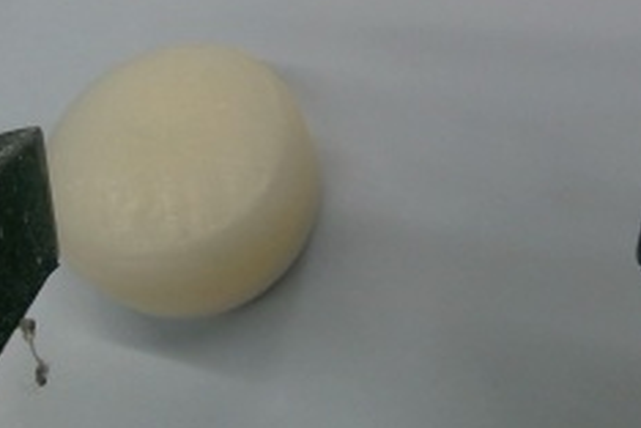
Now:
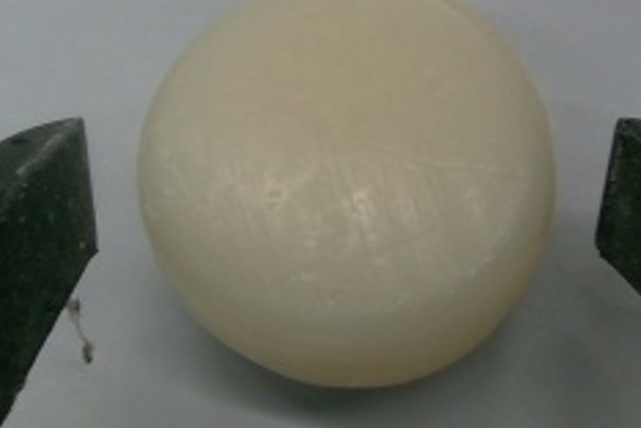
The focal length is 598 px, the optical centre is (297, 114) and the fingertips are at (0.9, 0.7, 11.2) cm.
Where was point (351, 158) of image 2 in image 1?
[165, 158]
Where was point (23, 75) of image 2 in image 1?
out of view
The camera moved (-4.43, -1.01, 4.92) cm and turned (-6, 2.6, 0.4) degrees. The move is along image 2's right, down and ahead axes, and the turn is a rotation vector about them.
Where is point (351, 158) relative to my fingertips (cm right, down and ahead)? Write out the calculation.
In image 1: (165, 158)
Lens distortion: small
Corrected for the turn = (165, 158) rotated by (6, -2.6, -0.4) degrees = (137, 96)
Shift in x = 137 − 351 = -214 px
Pixels from centre = 137 − 297 = -160 px
Depth = (focal length × move right − pixels from centre × move ahead) ÷ shift = (598 × (-4.43) − (-160) × 4.92) ÷ (-214) = (-2649.14 − (-787.2)) ÷ (-214) = -1861.94 ÷ (-214) = 8.7 cm
Right of the camera = (x − centre x) × depth ÷ focal length = (351 − 297) × 8.7 ÷ 598 = 0.8 cm
Down from the camera = (y − centre y) × depth ÷ focal length = (158 − 114) × 8.7 ÷ 598 = 0.6 cm
From the fingertips = (right, down, depth) − fingertips = (0.8, 0.6, 8.7) − (0.9, 0.7, 11.2) = (-0.1, -0.1, -2.5) cm
Between the fingers? yes
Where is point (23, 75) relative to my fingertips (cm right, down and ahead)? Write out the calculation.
In image 1: out of view, so can't triangulate
Depth ≈ 14.6 cm
Right of the camera = (x − centre x) × depth ÷ focal length = (23 − 297) × 14.6 ÷ 598 = -6.7 cm
Down from the camera = (y − centre y) × depth ÷ focal length = (75 − 114) × 14.6 ÷ 598 = -1.0 cm
From the fingertips = (right, down, depth) − fingertips = (-6.7, -1.0, 14.6) − (0.9, 0.7, 11.2) = (-7.6, -1.7, 3.4) cm
Between the fingers? no
